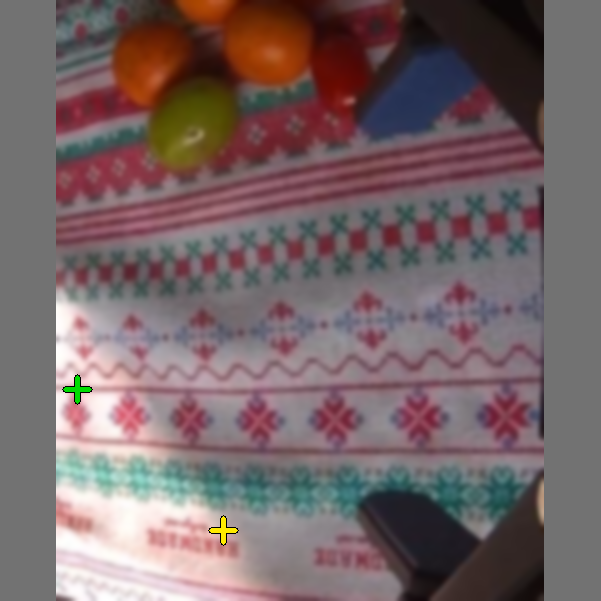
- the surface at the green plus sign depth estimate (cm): 25.4
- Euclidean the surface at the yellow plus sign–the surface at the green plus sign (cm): 8.4
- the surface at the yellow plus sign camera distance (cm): 23.0
